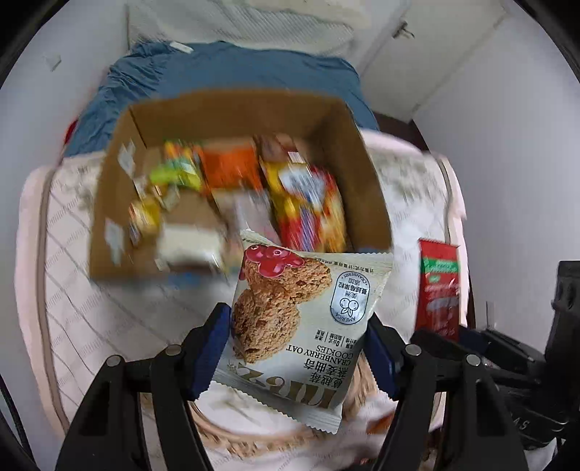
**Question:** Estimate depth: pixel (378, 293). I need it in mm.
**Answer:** 103mm.

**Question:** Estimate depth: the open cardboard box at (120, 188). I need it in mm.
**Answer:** 229mm.

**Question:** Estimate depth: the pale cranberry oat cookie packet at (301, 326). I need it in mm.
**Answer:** 99mm.

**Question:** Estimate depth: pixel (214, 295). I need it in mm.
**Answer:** 287mm.

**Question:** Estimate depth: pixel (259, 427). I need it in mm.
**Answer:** 212mm.

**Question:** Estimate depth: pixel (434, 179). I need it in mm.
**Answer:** 362mm.

